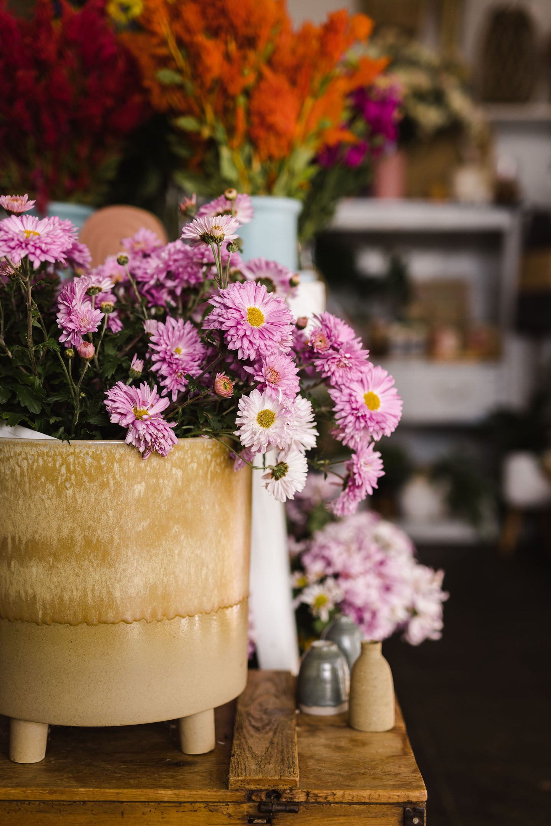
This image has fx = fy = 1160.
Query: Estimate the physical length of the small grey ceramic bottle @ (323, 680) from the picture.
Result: approximately 0.070 meters
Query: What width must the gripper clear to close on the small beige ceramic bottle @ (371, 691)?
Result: approximately 0.039 meters
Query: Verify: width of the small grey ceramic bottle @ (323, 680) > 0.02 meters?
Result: yes
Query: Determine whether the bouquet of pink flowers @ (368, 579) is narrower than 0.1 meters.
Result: no
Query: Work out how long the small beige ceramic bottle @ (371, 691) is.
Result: approximately 0.079 meters
